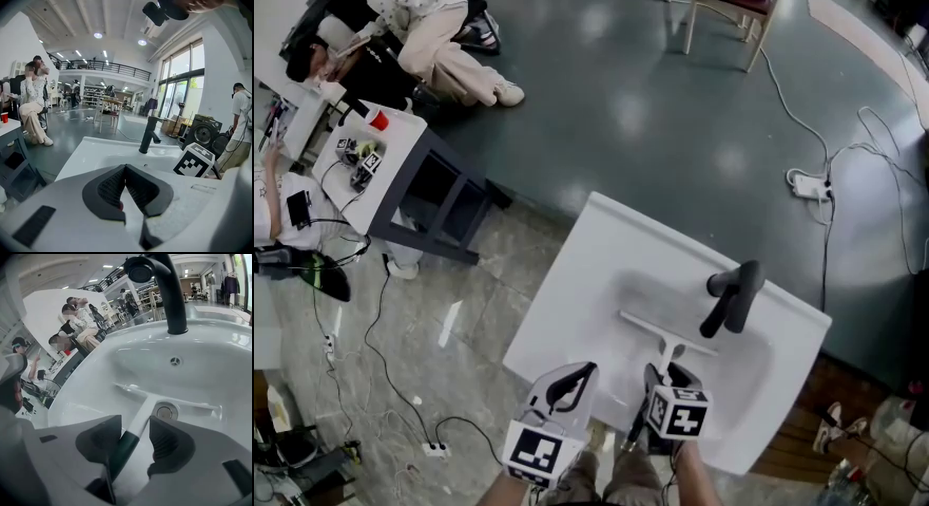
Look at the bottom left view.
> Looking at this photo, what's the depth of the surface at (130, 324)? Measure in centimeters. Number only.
227.6
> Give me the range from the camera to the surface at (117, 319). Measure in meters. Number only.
3.743
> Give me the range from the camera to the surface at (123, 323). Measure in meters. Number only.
2.924
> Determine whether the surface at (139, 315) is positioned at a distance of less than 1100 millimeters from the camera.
no
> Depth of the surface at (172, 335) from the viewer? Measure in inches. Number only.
5.1
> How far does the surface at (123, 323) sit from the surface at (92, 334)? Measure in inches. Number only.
101.4
